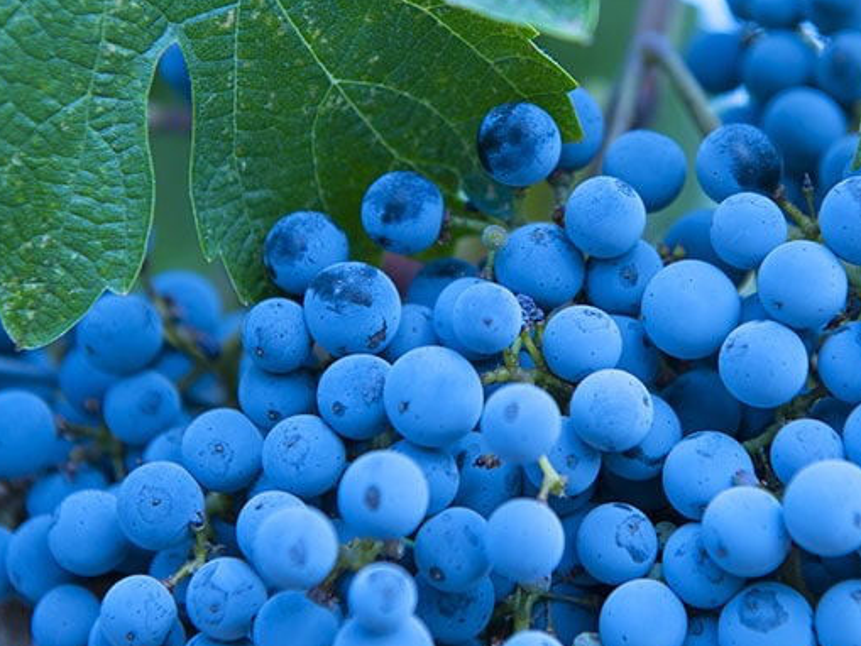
Calculate the distance from the spot at (39, 44) to the single round grape located at (383, 496). Answer: That's roughly 9.3 cm.
If I'm looking through this camera, how far away is the spot at (508, 254)? Answer: 32.7 cm from the camera.
Next: the spot at (347, 115) or the single round grape located at (383, 496), which is closer to the camera? Answer: The closer one is the single round grape located at (383, 496).
Find the distance between the spot at (611, 470) and the camera. Answer: Around 31.7 cm.
Not the pixel distance, the real one: how far is the spot at (347, 115) from the spot at (508, 254)? Answer: Best guess: 3.7 cm.
What's the camera's distance to the spot at (39, 44)? Answer: Close to 33.1 cm.
